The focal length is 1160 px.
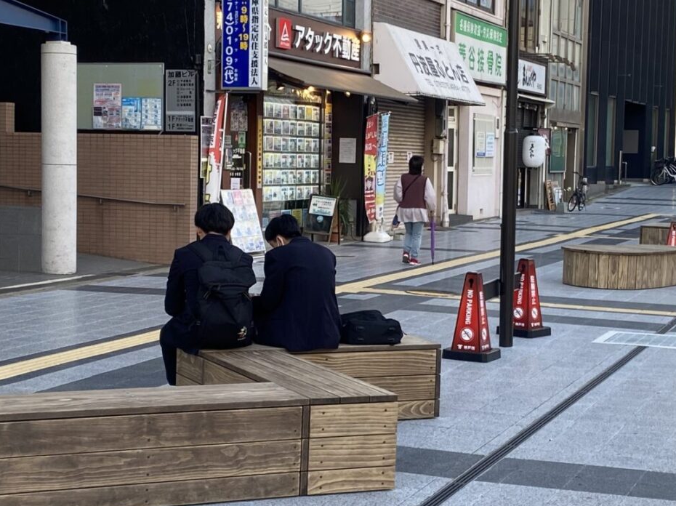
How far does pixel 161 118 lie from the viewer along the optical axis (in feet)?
55.9

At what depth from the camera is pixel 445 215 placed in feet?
85.5

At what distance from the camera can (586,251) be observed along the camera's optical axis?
1490cm

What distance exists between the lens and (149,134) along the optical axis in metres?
17.2

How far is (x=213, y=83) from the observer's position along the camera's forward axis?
55.4 feet

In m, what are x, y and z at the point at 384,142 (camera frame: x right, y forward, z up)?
(0.89, 21.89, 2.10)

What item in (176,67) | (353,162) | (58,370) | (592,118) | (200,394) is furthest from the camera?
(592,118)

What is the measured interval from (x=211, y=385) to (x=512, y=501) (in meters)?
1.66

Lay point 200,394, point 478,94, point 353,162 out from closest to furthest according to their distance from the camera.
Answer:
1. point 200,394
2. point 353,162
3. point 478,94

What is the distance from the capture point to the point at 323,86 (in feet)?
60.6

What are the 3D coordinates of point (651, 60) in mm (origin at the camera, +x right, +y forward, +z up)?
(13756, 50604, 8432)

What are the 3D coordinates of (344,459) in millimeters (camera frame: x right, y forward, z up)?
(31, 5849, -1047)

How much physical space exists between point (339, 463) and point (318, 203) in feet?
48.4

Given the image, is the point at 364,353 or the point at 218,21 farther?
the point at 218,21

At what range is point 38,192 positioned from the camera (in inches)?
682

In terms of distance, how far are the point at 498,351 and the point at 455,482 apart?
3764mm

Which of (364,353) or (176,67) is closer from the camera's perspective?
(364,353)

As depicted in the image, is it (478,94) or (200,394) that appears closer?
(200,394)

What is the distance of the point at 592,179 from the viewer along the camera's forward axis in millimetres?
43841

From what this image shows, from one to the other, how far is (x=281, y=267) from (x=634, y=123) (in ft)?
155

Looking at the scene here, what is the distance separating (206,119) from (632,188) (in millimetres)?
33535

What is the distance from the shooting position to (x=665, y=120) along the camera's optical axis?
5512cm

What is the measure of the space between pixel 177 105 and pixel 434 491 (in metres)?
11.8
